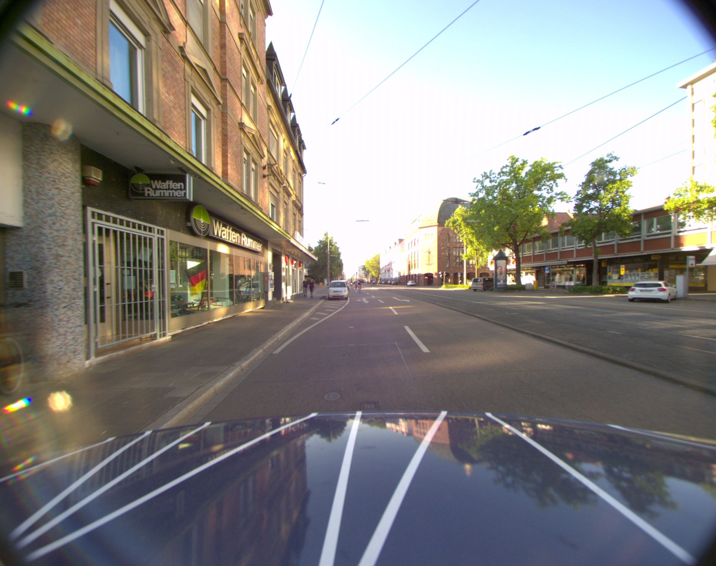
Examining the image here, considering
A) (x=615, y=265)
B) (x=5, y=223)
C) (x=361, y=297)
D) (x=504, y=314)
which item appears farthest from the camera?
(x=615, y=265)

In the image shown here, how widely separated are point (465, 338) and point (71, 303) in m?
7.84

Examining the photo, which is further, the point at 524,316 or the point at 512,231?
the point at 512,231

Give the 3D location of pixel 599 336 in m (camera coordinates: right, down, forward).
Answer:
(6.13, 1.29, 6.41)

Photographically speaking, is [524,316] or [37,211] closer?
[37,211]

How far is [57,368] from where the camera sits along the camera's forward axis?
3691 millimetres

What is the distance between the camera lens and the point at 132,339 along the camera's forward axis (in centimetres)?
572

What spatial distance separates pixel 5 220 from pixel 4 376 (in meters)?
2.07

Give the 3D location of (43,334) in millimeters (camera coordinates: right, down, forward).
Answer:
(-4494, 694, 3579)

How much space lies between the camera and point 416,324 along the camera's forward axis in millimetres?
8910

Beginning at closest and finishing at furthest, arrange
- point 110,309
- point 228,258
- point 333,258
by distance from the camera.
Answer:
point 110,309
point 228,258
point 333,258

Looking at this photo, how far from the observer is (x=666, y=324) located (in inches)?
311

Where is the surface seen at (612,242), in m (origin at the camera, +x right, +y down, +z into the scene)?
(27.42, -4.66, 27.20)

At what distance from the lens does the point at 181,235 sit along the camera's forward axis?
6590mm

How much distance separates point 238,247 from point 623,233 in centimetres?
3367

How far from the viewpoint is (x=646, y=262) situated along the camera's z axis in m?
27.6

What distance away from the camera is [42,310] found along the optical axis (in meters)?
3.57

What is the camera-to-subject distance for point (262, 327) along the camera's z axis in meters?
8.80

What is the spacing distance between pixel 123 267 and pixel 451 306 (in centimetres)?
1306

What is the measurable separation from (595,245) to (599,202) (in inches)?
163

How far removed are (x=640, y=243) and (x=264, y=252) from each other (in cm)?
3447

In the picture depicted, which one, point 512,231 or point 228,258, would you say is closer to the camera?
point 228,258

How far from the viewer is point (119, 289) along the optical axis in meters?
5.67
